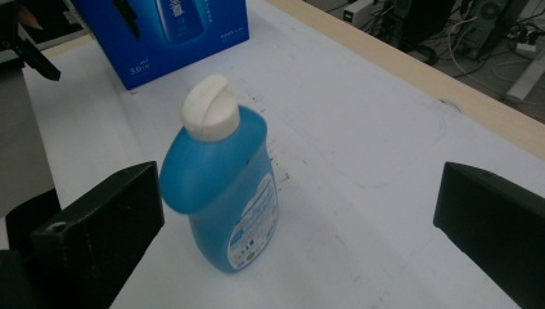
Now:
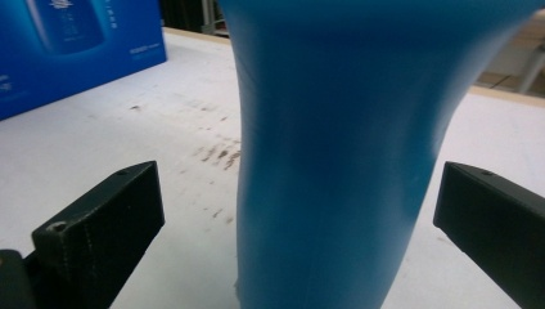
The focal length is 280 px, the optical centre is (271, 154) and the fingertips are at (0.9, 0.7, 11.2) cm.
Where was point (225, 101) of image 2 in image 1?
[271, 94]
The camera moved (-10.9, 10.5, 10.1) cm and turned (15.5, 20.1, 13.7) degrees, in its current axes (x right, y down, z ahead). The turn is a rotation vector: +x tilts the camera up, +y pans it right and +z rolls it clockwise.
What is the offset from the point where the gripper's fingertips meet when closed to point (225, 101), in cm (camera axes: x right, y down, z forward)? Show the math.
In image 1: (271, 94)
Lens distortion: small
Corrected for the turn = (271, 94) rotated by (-15.5, -20.1, -13.7) degrees = (164, 183)
Shift in y = 183 − 101 = 82 px
Pixels from centre = 183 − 154 = 29 px
Depth = (focal length × move down − pixels from centre × move ahead) ÷ shift = (280 × 10.5 − 29 × 10.1) ÷ 82 = (2940 − 292.9) ÷ 82 = 2647.1 ÷ 82 = 32.3 cm
Right of the camera = (x − centre x) × depth ÷ focal length = (225 − 271) × 32.3 ÷ 280 = -5.3 cm
Down from the camera = (y − centre y) × depth ÷ focal length = (101 − 154) × 32.3 ÷ 280 = -6.1 cm
Offset = (right, down, depth) − fingertips = (-5.3, -6.1, 32.3) − (0.9, 0.7, 11.2) = (-6.2, -6.8, 21.1) cm
Would closing now pinch that exact spot? no
